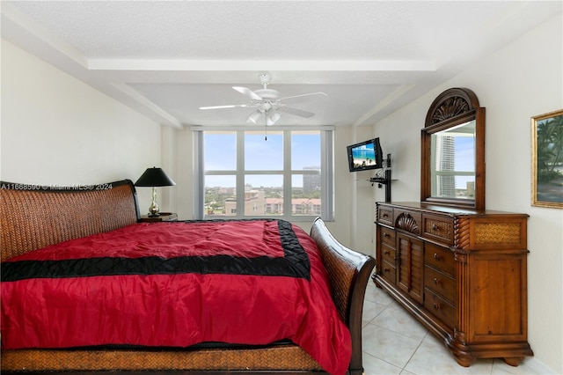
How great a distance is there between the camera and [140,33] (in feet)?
6.71

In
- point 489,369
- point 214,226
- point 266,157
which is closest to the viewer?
point 489,369

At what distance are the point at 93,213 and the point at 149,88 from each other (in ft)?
5.23

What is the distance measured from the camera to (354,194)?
490cm

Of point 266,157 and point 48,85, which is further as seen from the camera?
point 266,157

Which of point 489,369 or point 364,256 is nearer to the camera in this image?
point 364,256

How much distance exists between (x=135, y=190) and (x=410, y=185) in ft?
12.6

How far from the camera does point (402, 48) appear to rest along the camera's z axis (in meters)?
2.28

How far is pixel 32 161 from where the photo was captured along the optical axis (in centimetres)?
225

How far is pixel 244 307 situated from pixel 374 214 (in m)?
3.80

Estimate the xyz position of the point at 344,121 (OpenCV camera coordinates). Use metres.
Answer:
(1.15, -1.21, 4.75)

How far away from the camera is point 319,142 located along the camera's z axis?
5.23m

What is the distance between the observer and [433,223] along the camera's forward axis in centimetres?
223

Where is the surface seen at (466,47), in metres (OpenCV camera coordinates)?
(1.52, -1.15, 2.14)

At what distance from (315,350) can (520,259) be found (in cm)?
166

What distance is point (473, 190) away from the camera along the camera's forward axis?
7.82 feet

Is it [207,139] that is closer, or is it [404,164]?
[404,164]

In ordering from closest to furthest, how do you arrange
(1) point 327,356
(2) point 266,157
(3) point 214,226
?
(1) point 327,356 → (3) point 214,226 → (2) point 266,157

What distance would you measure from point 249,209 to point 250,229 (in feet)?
8.68

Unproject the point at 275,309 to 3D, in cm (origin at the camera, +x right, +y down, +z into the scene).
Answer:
(-3, 70, 150)

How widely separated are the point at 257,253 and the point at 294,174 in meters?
3.59

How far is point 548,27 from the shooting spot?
69.9 inches

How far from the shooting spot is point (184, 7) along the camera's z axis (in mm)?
1768
